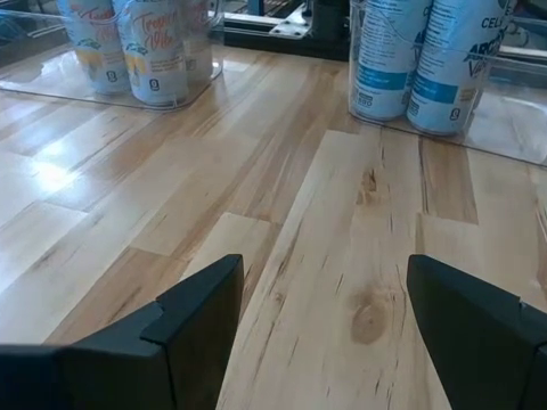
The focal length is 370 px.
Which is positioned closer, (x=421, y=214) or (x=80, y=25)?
(x=421, y=214)

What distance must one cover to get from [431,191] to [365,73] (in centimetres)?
13.2

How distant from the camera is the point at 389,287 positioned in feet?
0.686

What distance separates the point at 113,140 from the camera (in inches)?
13.21

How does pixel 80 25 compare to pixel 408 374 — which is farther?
pixel 80 25

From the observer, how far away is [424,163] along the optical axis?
310 millimetres

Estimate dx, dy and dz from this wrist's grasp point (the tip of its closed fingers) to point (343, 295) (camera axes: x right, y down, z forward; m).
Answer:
(0.022, 0.031, 0.098)

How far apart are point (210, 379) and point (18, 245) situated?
8.38 inches

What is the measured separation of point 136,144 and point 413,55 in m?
0.255

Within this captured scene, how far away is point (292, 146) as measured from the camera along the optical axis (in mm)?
330

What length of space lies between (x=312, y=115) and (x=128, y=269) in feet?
0.781

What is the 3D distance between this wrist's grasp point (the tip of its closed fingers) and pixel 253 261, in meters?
0.122

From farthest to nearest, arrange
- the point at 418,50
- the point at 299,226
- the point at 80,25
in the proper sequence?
the point at 80,25
the point at 418,50
the point at 299,226

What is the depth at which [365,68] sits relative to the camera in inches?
13.23

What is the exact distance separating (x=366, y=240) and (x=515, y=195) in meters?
0.137

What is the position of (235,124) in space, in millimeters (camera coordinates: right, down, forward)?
(-36, -77, 360)

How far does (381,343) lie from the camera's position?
18.3 centimetres

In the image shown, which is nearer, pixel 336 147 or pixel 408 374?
pixel 408 374

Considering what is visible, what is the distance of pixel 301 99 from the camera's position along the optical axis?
406mm

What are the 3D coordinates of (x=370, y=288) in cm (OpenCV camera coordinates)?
(5.6, 4.8, 20.9)

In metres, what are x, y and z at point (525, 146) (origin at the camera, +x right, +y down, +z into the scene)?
(0.229, -0.053, 0.318)

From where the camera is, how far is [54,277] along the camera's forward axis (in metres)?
0.217

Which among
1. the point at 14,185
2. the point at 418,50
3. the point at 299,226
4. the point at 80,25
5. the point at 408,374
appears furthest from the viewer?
the point at 80,25

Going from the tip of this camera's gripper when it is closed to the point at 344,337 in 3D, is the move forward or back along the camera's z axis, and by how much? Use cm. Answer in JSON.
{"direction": "forward", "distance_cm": 7.7}

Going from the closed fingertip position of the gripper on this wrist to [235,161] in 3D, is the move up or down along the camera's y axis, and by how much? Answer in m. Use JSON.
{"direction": "up", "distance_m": 0.057}

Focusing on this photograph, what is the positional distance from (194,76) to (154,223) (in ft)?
0.675

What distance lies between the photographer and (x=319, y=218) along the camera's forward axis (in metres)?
0.256
